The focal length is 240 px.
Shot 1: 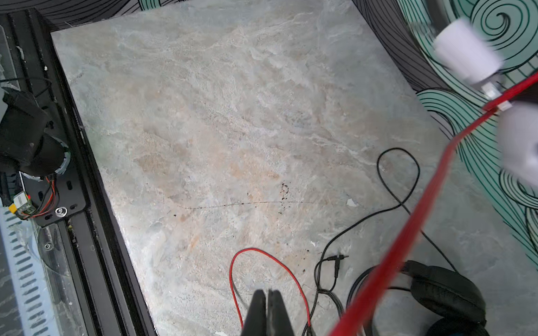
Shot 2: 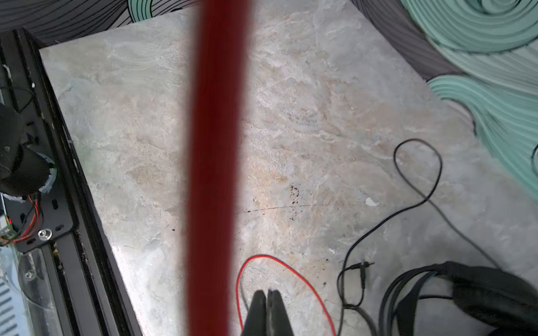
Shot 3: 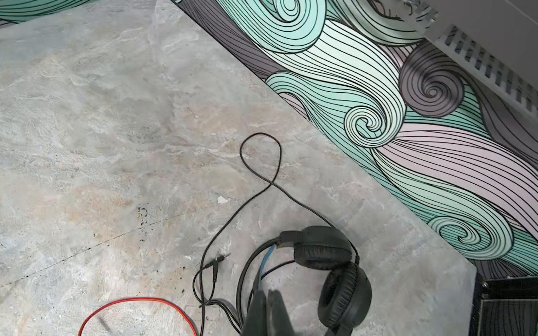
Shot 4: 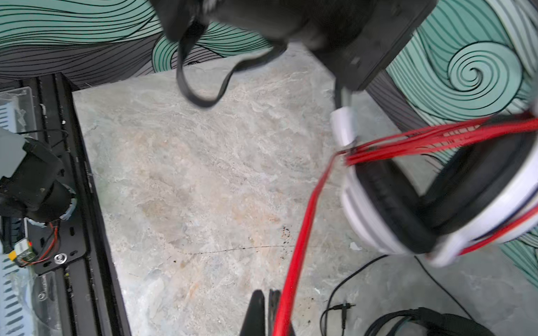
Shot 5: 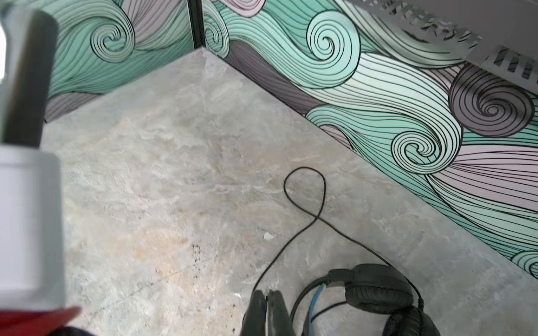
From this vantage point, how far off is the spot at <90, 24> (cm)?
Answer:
56.5 cm.
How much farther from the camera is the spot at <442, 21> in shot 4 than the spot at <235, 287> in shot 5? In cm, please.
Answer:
9.7 cm.
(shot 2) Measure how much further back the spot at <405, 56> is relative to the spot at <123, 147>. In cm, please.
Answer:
19.6 cm.
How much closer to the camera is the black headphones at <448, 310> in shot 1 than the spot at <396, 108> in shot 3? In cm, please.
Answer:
11.5 cm.
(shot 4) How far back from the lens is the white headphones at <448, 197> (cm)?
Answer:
18.6 cm.
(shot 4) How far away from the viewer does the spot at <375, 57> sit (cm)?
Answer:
14.9 cm.
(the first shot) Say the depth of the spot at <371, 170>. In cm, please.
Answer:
51.4 cm.
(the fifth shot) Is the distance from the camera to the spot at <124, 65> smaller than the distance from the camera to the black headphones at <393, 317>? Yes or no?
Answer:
No.
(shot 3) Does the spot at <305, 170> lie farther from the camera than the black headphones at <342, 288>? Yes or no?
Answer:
Yes.
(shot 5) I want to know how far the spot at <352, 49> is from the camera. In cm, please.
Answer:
50.7 cm.
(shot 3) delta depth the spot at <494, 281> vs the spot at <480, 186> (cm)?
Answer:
9.0 cm.
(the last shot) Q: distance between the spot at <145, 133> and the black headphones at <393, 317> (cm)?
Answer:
62.1 cm.
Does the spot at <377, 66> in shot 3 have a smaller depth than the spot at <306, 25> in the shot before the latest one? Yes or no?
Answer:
No.
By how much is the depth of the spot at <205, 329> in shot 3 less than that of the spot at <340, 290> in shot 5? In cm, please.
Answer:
7.0 cm.
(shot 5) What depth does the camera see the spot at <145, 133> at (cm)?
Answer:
57.6 cm.
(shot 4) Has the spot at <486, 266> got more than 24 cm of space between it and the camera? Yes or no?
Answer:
Yes.
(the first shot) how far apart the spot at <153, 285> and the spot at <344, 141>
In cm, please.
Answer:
44.3 cm.
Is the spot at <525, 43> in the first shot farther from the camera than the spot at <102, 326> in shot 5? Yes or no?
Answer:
Yes.
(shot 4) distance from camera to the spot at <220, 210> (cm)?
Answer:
45.9 cm.
